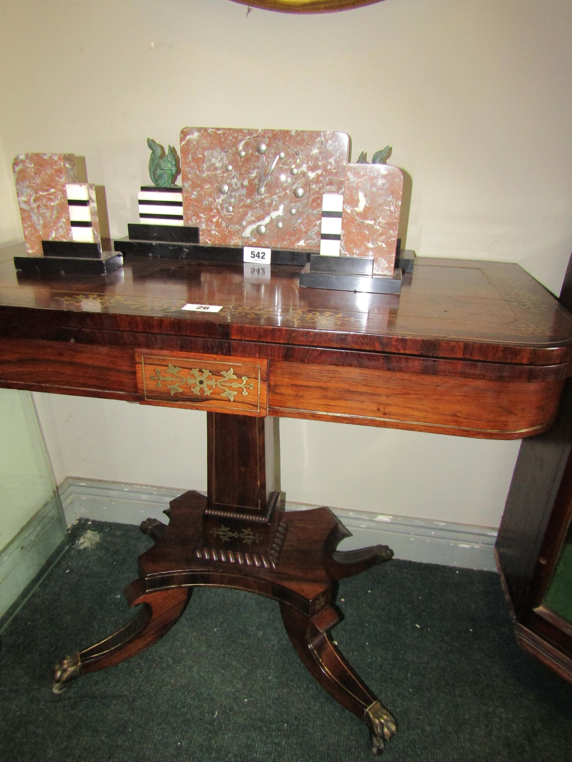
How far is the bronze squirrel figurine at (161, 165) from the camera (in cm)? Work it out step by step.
Endpoints: (153, 139), (155, 185)
Real size ≈ 11.1 cm
Apparent size = √((155 − 153)² + (185 − 139)²) = 46 px
Focal length ≈ 500 px
Distance = focal length × real size ÷ apparent size = 500 × 11.1 ÷ 46 = 120.7 cm
